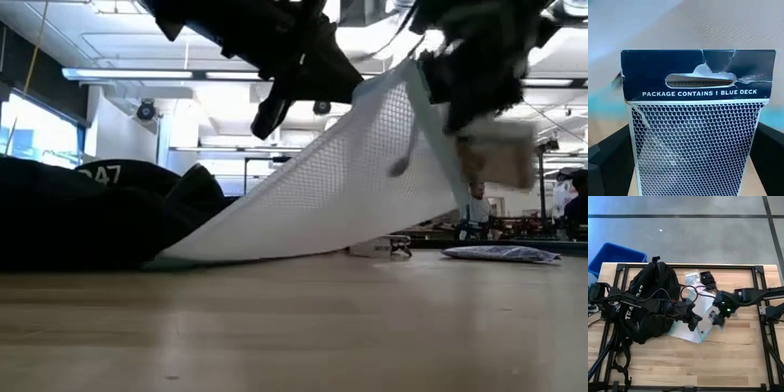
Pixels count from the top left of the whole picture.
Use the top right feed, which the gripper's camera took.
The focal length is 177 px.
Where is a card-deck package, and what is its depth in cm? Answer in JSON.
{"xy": [695, 125], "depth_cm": 8.3}
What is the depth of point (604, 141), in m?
0.08
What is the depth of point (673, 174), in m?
0.09
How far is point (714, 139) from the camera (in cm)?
8.6
